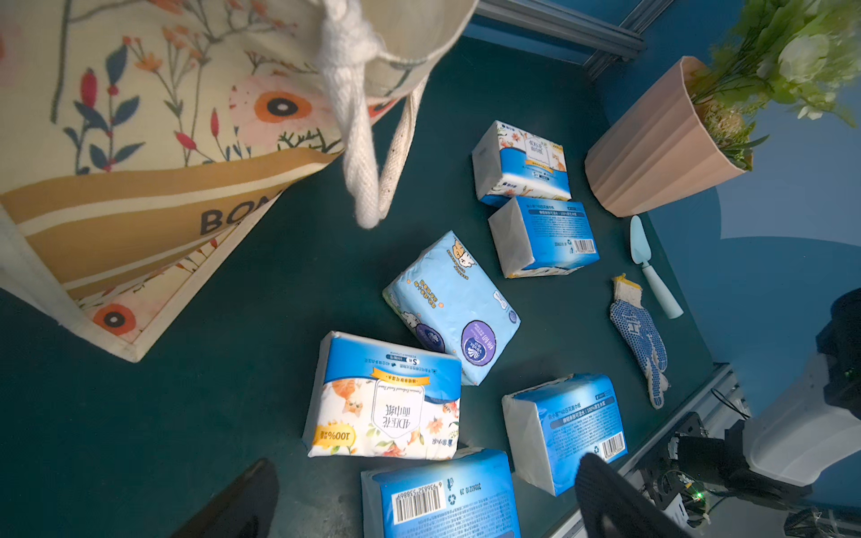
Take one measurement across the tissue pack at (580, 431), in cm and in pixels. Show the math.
Physical size ≈ 13.8 cm
Endpoints: (510, 446), (621, 423)
Size in the image = sqrt((621 - 510)^2 + (446 - 423)^2) = 113 px
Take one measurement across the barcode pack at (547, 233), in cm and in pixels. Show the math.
Physical size ≈ 14.3 cm
Endpoints: (496, 248), (588, 222)
Size in the image = sqrt((588 - 496)^2 + (248 - 222)^2) = 96 px
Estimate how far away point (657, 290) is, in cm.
59.3
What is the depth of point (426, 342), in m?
0.33
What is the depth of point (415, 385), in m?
0.26
